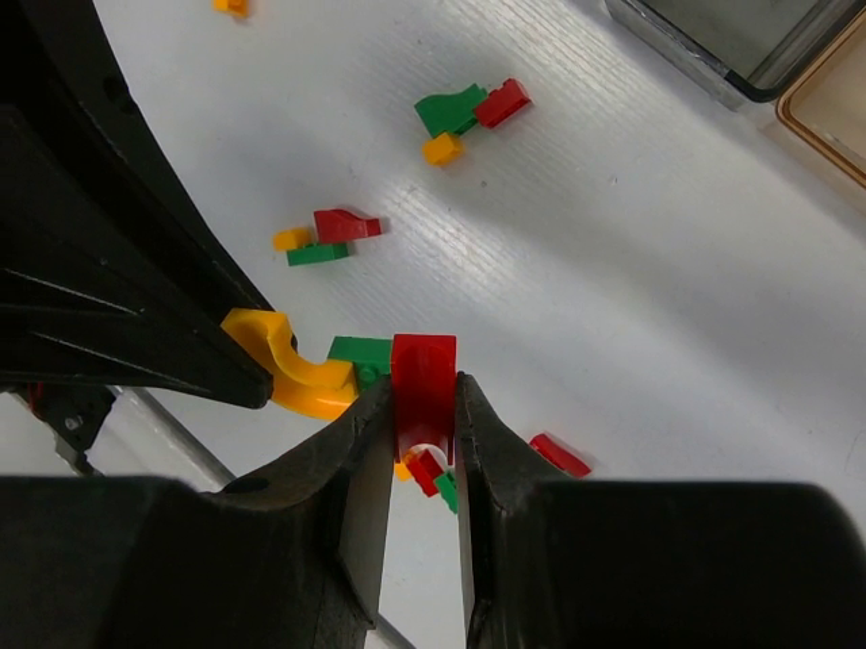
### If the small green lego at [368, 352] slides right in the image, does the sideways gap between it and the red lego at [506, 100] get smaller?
yes

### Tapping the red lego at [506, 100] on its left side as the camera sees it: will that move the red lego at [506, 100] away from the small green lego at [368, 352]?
yes

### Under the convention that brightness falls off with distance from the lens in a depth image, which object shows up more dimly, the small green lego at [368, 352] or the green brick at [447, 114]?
the green brick

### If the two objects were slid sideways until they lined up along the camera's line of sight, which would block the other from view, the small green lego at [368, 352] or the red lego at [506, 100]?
the small green lego

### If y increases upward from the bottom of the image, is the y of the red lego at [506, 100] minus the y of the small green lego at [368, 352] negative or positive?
positive

